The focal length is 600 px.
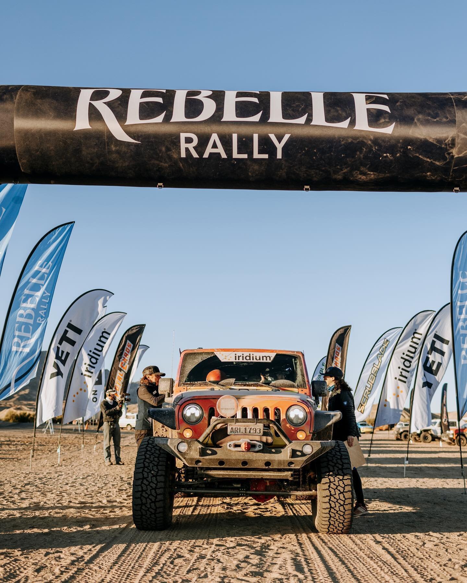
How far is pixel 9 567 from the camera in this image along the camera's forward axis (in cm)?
468

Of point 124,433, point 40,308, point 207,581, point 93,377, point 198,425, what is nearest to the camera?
point 207,581

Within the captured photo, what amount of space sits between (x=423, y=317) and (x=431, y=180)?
54.9 ft

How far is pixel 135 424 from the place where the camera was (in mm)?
9992

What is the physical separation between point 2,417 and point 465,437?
38993 millimetres

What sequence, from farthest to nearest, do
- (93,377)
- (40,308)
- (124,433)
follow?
(124,433) → (93,377) → (40,308)

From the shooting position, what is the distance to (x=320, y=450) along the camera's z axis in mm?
5910

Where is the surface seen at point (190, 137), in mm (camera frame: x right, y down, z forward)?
(-373, -1339, 5184)

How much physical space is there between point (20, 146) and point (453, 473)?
13.9 m

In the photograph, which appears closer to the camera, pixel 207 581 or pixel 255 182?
pixel 207 581

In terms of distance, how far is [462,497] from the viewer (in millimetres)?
9930

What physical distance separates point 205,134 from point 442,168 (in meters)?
2.11

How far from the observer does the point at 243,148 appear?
17.0 feet

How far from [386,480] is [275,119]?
9.77m

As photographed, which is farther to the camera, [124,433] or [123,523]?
[124,433]

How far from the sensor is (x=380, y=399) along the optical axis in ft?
66.1

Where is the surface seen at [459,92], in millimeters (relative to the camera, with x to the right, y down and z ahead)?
(2063, -1813, 5441)

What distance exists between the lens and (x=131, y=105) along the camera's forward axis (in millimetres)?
5254

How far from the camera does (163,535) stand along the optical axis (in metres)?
6.05

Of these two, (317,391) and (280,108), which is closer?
(280,108)

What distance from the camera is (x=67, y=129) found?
5219mm

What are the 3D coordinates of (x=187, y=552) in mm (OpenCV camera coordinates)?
(-405, 2323, 5309)

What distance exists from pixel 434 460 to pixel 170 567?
17.5 metres
